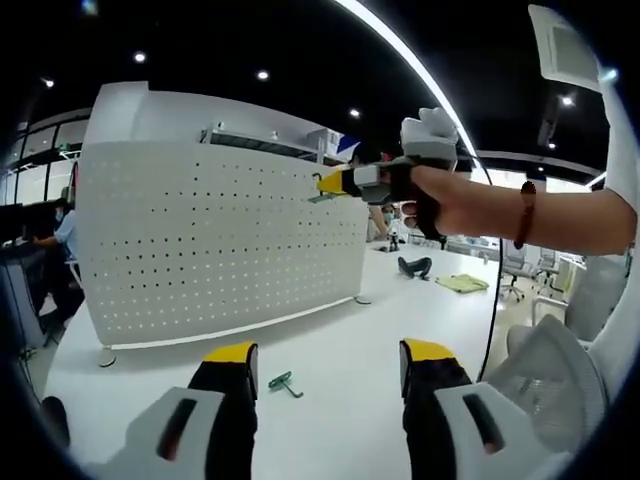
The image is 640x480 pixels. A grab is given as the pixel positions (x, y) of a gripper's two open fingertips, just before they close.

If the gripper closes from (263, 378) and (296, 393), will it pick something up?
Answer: Yes

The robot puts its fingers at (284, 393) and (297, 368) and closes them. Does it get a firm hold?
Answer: No

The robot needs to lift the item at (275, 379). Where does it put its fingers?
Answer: [[275, 373], [292, 392]]

